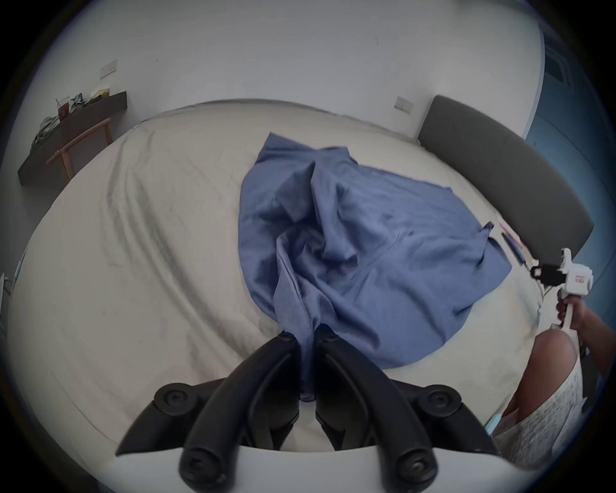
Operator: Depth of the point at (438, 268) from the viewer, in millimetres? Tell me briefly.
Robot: The point at (438, 268) appears at a camera distance of 214 millimetres.
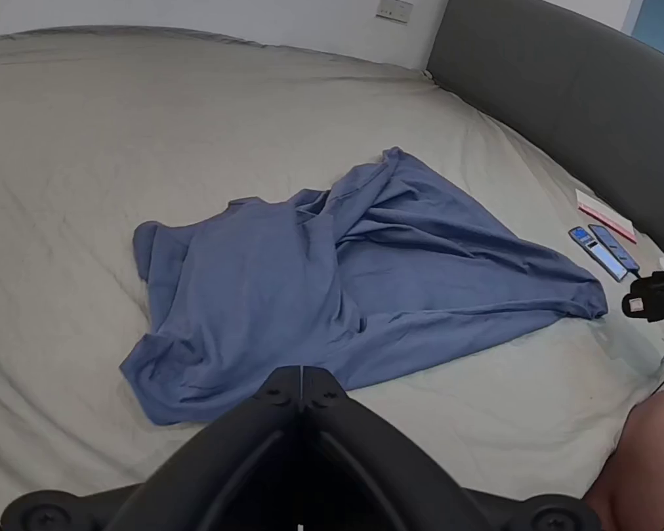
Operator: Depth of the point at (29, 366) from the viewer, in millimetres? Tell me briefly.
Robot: The point at (29, 366) appears at a camera distance of 238 millimetres.
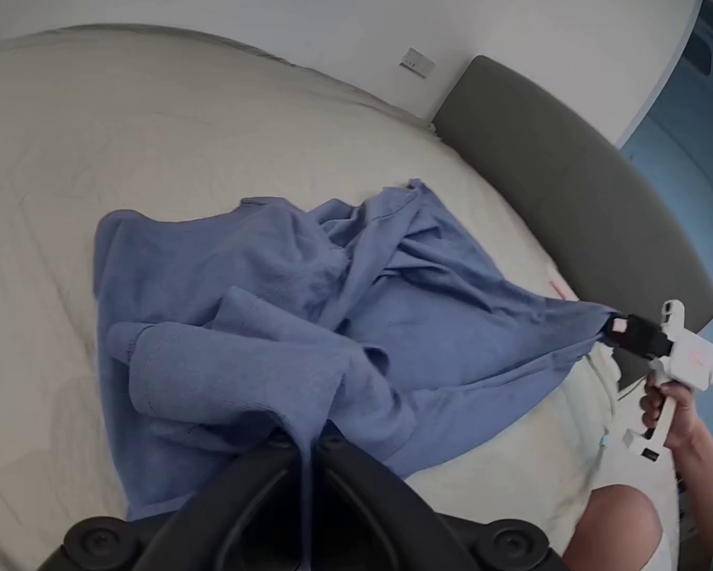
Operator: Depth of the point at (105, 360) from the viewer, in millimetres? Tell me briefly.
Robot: The point at (105, 360) appears at a camera distance of 110 millimetres.
